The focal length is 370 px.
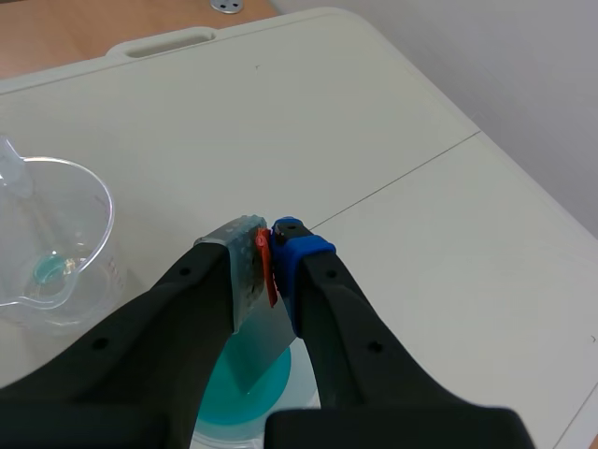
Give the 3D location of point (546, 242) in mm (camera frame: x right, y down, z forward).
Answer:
(260, 22, 388)

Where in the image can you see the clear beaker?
(52,245)

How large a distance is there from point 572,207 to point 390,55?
0.353 meters

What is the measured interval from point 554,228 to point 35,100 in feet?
1.767

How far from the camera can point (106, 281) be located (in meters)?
0.270

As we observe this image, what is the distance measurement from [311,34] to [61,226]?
1.198 feet

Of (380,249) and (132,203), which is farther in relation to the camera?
(380,249)

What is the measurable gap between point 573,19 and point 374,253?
0.395 meters

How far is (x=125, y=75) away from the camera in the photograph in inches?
14.27

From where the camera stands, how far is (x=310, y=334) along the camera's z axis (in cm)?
9.5

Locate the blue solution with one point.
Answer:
(245, 388)

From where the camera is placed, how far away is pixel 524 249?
377 millimetres

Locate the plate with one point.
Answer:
[266, 339]

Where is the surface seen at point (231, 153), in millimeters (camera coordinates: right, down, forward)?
(-70, -66, 351)

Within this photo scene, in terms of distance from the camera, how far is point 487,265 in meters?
0.356

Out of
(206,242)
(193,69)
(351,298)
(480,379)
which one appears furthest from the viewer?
(193,69)

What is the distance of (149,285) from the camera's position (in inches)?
10.90

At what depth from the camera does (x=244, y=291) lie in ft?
0.379

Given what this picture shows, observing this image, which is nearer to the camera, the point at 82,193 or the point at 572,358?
the point at 82,193

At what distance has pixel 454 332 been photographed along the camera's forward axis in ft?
1.033
